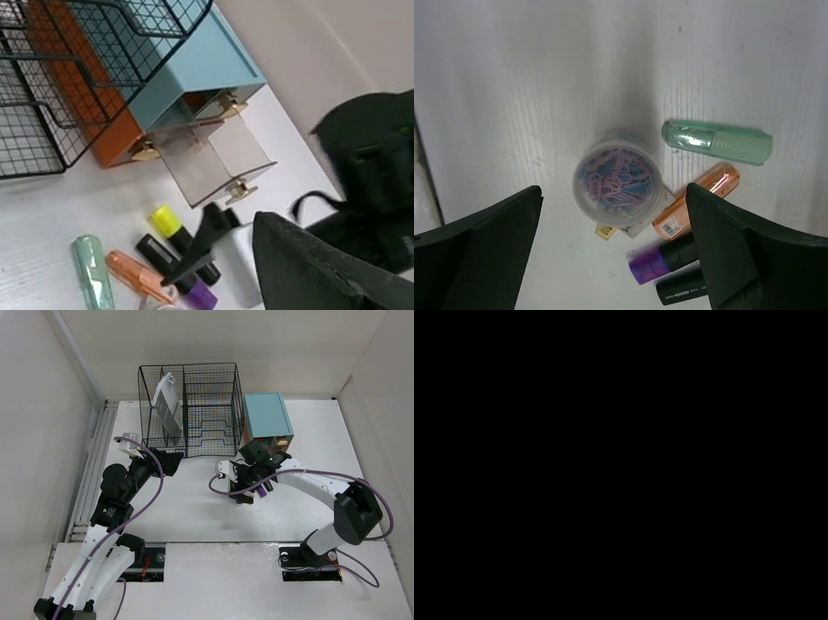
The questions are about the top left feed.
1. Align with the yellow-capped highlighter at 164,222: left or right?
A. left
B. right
B
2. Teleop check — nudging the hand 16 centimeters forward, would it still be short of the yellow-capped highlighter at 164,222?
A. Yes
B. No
A
